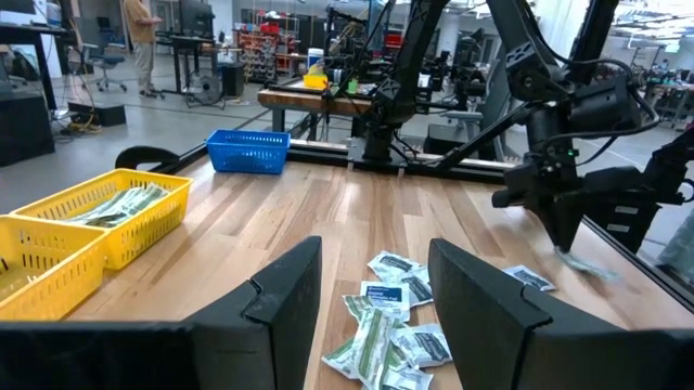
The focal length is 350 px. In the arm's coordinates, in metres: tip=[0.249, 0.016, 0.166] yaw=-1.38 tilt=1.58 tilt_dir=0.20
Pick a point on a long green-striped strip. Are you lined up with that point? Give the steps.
Long green-striped strip: at (372, 336)
Spot straight below the gripper: below the image
Gap right in the image: about 0.024 m
Gap up in the image: about 0.157 m
Image right, in the arm's axes = (cos(yaw), sin(yaw)) = (cos(-1.38), sin(-1.38)) = (0.190, -0.982)
Image up, in the arm's axes = (-sin(yaw), cos(yaw)) = (0.982, 0.190)
Move = gap right * image right + gap up * image up = 0.024 * (0.190, -0.982) + 0.157 * (0.982, 0.190) = (0.159, 0.006) m
Target = tip + move = (0.249, 0.016) + (0.159, 0.006) = (0.408, 0.022) m
Length of the move = sqrt(0.159^2 + 0.006^2) = 0.159 m
Lined up (within 0.02 m)? 0.159 >= 0.02, so no
